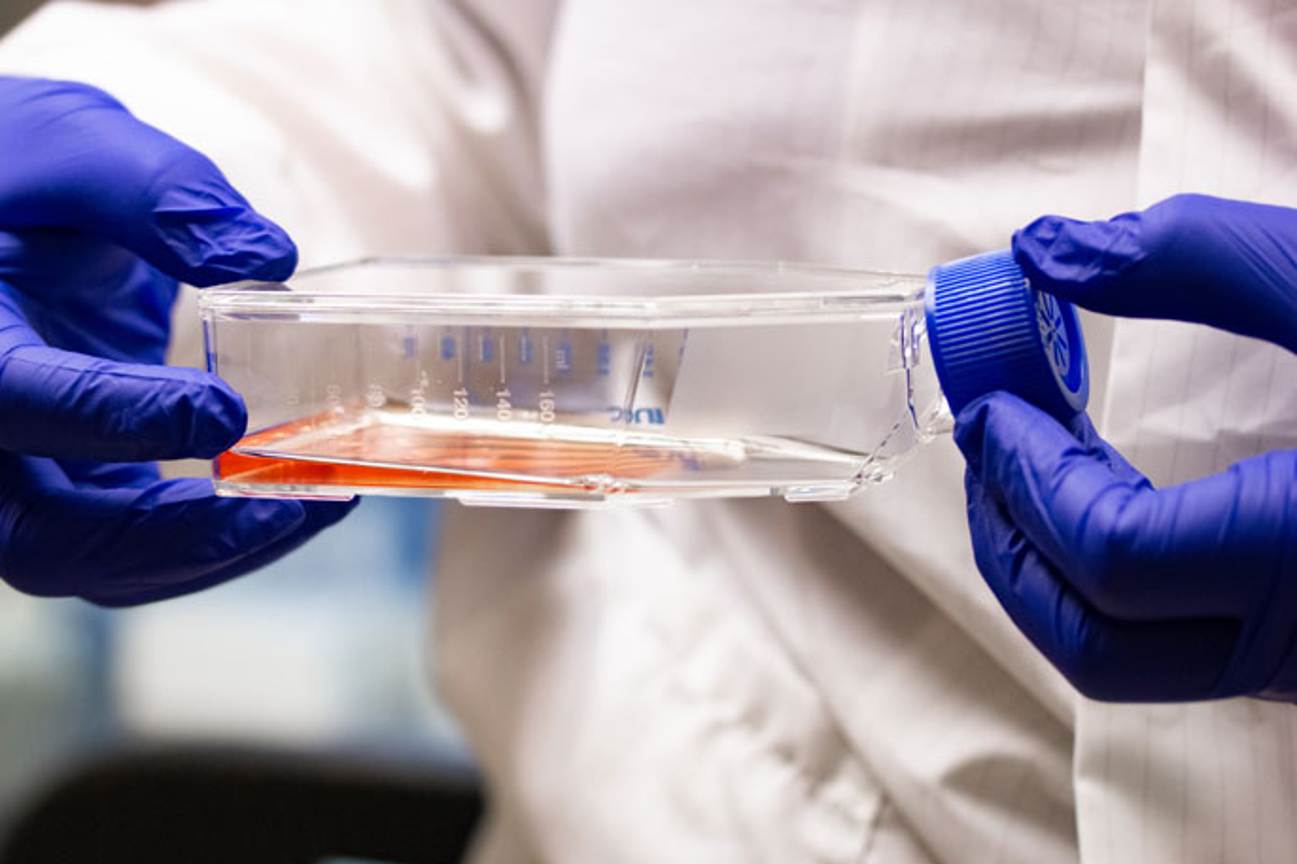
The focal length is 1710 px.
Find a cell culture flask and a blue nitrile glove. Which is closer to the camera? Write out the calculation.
Cell culture flask: pixel (617, 375), depth ≈ 40.5 cm
Blue nitrile glove: pixel (63, 343), depth ≈ 45.1 cm
Compare the depths: 40.5 < 45.1
Closer: cell culture flask
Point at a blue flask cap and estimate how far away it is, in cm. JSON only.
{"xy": [1003, 335], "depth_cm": 36.3}
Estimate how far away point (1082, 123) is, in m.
0.413
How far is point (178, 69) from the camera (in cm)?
51.7
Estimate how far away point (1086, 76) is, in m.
0.413
